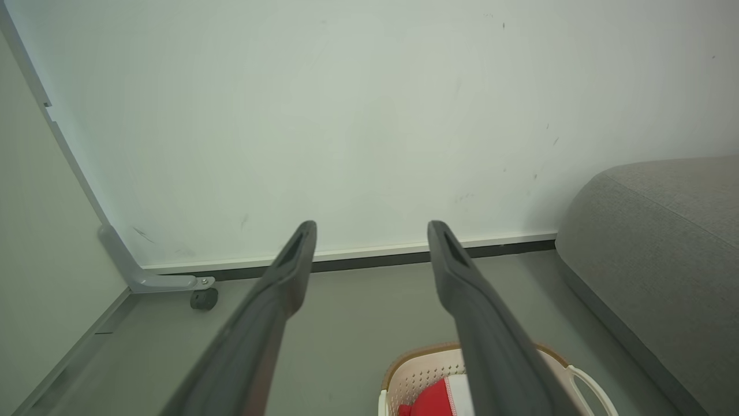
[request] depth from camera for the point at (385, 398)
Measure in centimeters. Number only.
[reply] 38.1
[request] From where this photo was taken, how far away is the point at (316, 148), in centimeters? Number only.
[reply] 62.1
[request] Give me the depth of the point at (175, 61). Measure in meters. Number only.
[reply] 0.508
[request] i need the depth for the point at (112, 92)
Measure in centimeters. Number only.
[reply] 51.9
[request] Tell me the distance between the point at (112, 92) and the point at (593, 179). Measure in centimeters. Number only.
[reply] 100.6
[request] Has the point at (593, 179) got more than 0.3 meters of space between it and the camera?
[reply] Yes
